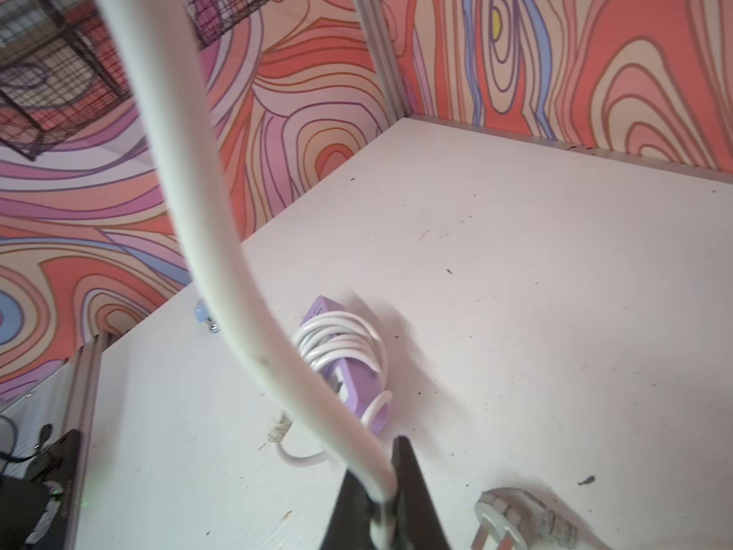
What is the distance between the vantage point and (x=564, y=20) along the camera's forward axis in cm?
36.8

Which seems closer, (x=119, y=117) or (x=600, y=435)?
(x=600, y=435)

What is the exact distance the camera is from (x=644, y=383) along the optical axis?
0.22 metres

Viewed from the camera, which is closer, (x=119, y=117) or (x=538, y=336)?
(x=538, y=336)

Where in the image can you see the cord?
(199, 211)

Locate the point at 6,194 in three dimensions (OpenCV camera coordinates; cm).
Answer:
(-51.3, -10.7, 48.1)

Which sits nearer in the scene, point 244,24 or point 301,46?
point 244,24

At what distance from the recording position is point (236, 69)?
55.2 cm

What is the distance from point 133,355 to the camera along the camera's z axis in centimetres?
52.6

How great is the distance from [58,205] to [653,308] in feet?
2.51

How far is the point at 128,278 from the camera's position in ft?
1.98

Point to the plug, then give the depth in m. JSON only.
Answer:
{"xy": [508, 523], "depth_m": 0.186}

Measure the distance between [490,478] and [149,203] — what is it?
629 millimetres

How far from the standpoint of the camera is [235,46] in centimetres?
53.8

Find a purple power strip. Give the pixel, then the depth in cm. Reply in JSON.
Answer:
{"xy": [348, 379], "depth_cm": 24.6}

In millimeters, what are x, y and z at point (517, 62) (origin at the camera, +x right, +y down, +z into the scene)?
(214, -280, 443)

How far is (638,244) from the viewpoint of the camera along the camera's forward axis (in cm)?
29.0

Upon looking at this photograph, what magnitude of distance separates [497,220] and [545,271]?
0.09 metres

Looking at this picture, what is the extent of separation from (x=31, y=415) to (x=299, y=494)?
52.8cm

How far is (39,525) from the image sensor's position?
1.175 ft
